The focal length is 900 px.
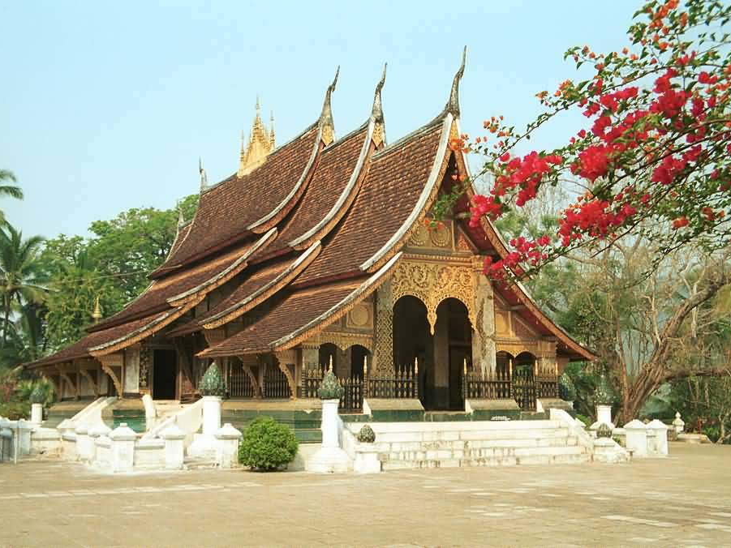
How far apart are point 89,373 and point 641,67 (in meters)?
19.0

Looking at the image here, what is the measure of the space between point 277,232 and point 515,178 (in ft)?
46.5

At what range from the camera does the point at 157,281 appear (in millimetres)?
25767

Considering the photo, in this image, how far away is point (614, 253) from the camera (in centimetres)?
2795

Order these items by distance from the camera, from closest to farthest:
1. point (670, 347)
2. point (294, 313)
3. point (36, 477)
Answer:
point (36, 477) → point (294, 313) → point (670, 347)

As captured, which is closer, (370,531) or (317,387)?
(370,531)

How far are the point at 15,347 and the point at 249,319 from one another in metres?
24.0

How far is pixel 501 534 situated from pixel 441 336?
11063 millimetres

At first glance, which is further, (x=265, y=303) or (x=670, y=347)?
(x=670, y=347)

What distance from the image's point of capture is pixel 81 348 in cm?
2139

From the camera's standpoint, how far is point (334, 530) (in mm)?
7471

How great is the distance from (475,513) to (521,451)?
6.71 meters

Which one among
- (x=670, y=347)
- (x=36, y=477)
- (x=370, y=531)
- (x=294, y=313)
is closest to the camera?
(x=370, y=531)

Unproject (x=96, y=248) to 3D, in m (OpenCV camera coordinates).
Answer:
(-12.46, -1.19, 41.62)

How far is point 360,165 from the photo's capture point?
1825cm

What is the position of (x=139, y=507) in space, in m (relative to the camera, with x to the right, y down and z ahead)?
(-2.27, 2.34, 9.01)

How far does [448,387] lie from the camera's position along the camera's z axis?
710 inches

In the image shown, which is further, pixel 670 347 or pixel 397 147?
pixel 670 347

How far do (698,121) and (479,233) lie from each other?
11.5 meters

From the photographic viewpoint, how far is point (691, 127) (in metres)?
4.96

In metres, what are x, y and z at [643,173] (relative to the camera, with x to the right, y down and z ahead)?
(1.72, -0.62, 5.57)

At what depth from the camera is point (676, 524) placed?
788 cm

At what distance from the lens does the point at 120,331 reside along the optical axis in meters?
21.1
